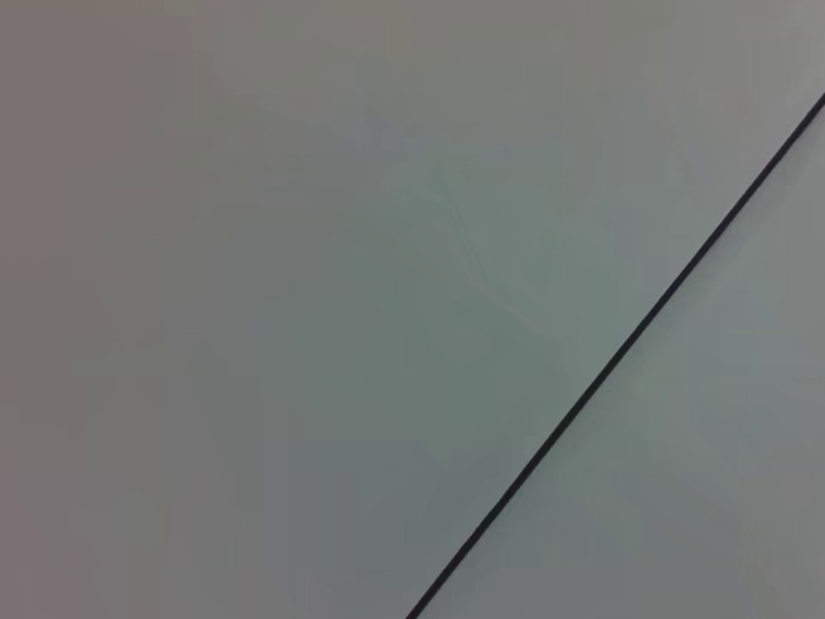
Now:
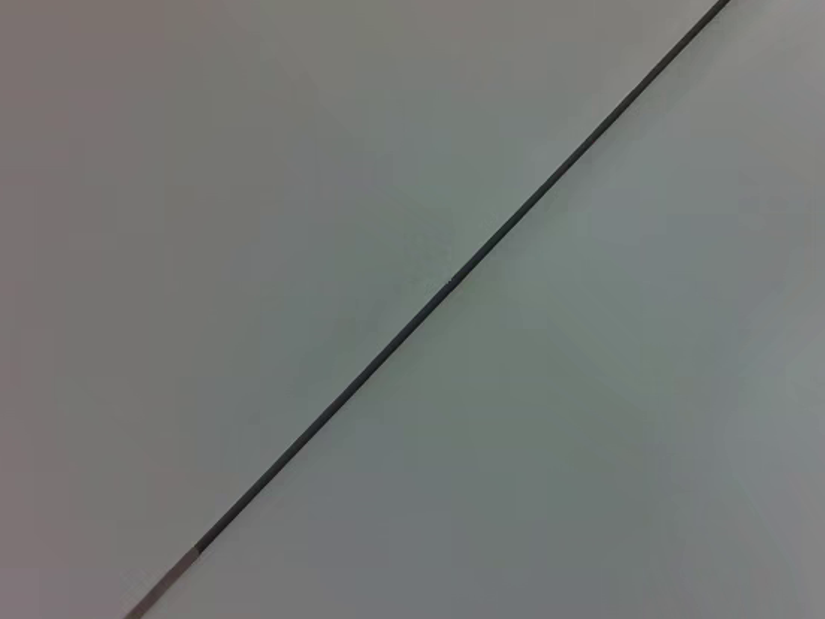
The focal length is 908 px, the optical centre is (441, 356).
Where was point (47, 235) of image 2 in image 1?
[206, 405]
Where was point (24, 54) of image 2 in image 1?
[178, 246]
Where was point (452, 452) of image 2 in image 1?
[587, 579]
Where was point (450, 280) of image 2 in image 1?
[570, 411]
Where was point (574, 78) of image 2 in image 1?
[671, 210]
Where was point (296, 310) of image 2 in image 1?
[429, 453]
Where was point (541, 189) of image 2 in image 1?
[649, 316]
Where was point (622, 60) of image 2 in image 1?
[715, 188]
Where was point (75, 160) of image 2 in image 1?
[226, 335]
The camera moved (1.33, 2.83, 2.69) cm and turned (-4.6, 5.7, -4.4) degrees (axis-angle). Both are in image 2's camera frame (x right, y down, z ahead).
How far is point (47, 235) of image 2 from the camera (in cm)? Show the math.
Match in image 1: (206, 405)
Lens distortion: small
Corrected for the turn = (206, 405) rotated by (4.6, -5.7, 4.4) degrees = (107, 310)
Parallax in y = 310 - 235 = 75 px
Pixels from centre = 310 - 356 = -46 px
Depth = (focal length * move down - pixels from centre * move ahead) / parallax = (908 * 2.83 - (-46) * 2.69) / 75 = (2569.64 - (-123.74)) / 75 = 2693.38 / 75 = 35.9 cm
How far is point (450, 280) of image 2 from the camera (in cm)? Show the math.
Match in image 1: (570, 411)
Lens distortion: small
Corrected for the turn = (570, 411) rotated by (4.6, -5.7, 4.4) degrees = (477, 344)
Parallax in y = 344 - 280 = 64 px
Pixels from centre = 344 - 356 = -12 px
Depth = (focal length * move down - pixels from centre * move ahead) / parallax = (908 * 2.83 - (-12) * 2.69) / 64 = (2569.64 - (-32.28)) / 64 = 2601.92 / 64 = 40.7 cm
